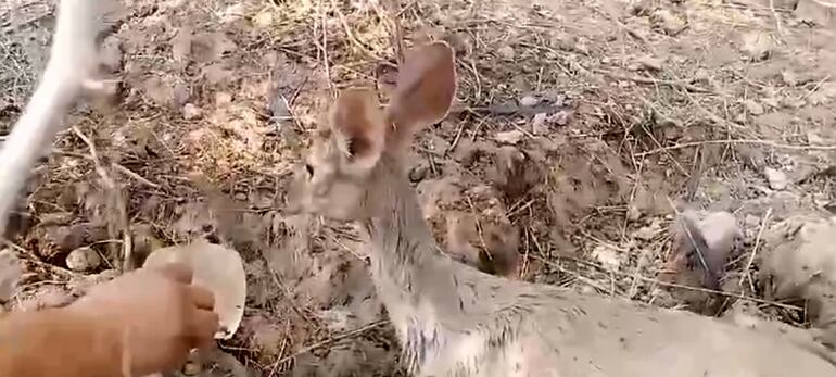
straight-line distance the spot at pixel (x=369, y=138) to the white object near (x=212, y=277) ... 0.3 metres.
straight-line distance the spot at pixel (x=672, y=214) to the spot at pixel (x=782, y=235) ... 0.1 metres.
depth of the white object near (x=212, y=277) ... 2.0 metres.
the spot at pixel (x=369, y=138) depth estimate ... 1.9 metres.
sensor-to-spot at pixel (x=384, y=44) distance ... 2.2 metres.
